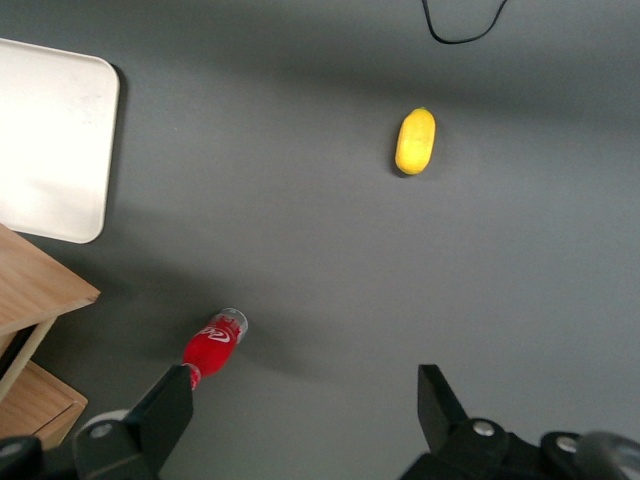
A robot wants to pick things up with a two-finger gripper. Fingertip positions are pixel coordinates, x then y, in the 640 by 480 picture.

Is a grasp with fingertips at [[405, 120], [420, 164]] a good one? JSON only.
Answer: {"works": false, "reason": "too_narrow"}

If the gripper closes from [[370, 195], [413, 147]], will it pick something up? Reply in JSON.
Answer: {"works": false, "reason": "finger_hits_object"}

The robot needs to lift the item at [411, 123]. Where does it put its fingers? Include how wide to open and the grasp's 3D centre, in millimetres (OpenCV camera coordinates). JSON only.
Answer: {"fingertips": [[390, 137], [435, 146]], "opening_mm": 65, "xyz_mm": [123, -137, 537]}

